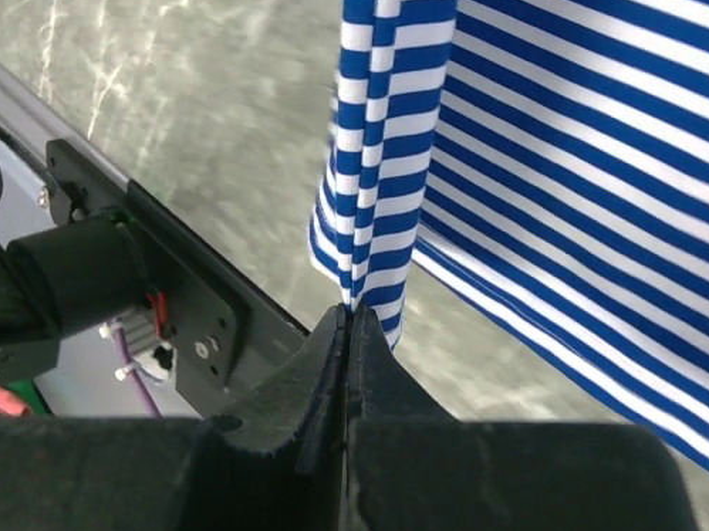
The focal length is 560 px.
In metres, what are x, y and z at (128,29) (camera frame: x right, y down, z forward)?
(-0.119, -0.124, 0.291)

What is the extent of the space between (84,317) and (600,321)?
26.7cm

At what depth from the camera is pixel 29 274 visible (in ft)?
0.98

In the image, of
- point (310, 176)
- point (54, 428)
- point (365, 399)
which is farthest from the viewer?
point (310, 176)

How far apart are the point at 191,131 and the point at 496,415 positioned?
0.20m

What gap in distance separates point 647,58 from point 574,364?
3.93 inches

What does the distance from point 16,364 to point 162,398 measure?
136mm

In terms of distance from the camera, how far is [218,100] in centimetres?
26.4

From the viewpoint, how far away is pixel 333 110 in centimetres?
22.1

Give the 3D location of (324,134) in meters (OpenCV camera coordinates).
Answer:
(-0.012, -0.054, 0.228)

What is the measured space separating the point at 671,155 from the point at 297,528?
5.46 inches

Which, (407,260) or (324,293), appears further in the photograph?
(324,293)

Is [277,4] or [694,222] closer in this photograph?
[694,222]

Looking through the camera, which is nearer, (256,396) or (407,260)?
(256,396)

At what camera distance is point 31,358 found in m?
0.29

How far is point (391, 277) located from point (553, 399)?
3.33 inches

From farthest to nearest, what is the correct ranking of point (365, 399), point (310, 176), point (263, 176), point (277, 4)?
point (263, 176) → point (310, 176) → point (277, 4) → point (365, 399)

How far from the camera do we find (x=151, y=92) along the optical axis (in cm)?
29.8

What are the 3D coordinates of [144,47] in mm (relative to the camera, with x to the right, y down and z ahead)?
(-109, -113, 288)

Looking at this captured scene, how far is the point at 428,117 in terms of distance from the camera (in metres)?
0.15

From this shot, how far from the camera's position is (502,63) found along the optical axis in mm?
167

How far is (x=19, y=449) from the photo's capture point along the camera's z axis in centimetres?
3.4

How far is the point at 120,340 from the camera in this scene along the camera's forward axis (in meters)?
0.42
